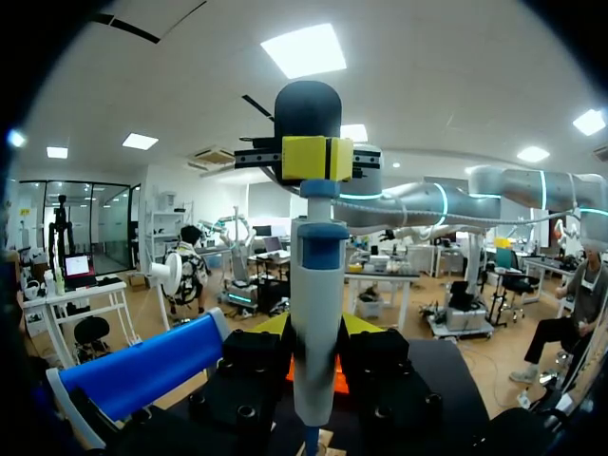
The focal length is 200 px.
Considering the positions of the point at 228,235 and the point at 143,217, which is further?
the point at 143,217

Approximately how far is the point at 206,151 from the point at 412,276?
3.899m

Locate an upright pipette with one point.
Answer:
(316, 275)

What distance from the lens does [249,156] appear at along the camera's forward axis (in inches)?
6.35

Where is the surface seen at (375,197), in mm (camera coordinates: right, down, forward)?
(110, -72, 339)

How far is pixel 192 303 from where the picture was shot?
2.349 metres

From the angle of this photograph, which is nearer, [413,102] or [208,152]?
[413,102]

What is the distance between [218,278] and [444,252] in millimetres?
5025

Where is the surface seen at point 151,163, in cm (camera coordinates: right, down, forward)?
(-367.2, -168.9, 324.6)

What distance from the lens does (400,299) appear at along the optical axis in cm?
290.3

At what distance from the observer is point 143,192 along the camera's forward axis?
10.516 feet

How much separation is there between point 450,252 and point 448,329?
95.81 inches

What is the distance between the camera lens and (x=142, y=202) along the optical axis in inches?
127.18

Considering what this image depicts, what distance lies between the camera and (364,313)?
2345mm

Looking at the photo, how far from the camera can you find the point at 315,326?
0.087m

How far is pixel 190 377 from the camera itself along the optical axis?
0.181 meters

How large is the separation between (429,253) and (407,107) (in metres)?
3.633

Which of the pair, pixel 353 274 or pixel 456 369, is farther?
pixel 353 274
